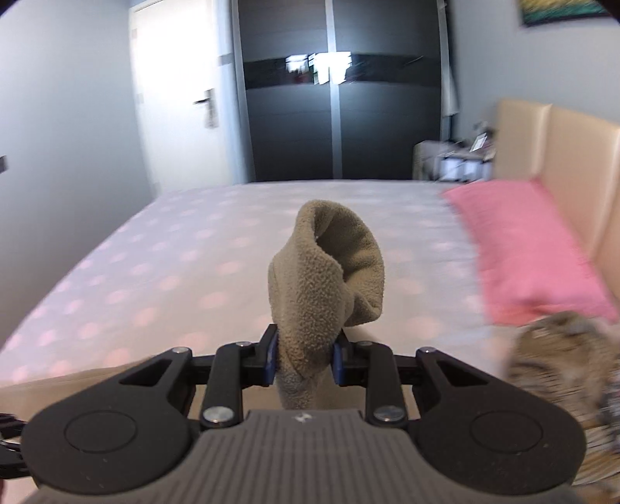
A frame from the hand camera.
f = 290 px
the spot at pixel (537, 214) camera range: 0.72 m.
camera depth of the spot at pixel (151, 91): 1.95 m.
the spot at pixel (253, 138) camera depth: 2.24 m.
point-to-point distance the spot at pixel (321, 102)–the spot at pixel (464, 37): 1.29 m.
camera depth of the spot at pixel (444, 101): 1.86 m.
